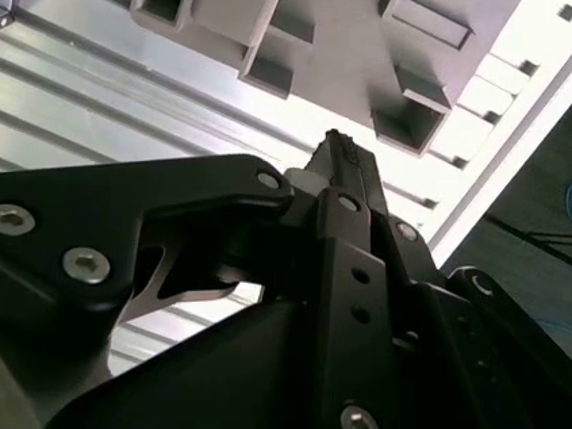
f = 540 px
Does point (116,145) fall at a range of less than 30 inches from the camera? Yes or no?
yes
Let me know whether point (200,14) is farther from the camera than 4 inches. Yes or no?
yes
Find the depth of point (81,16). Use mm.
347 millimetres
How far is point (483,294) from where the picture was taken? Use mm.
118 millimetres
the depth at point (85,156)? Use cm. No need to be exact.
40 centimetres
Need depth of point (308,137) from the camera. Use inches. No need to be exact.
15 inches
